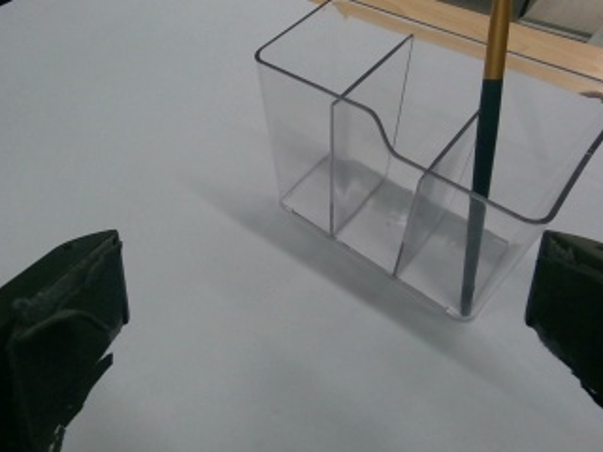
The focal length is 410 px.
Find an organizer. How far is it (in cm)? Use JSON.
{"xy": [370, 76], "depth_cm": 17.0}
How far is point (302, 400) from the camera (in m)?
0.19
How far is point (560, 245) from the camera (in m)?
0.08
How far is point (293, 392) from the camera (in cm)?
19.1
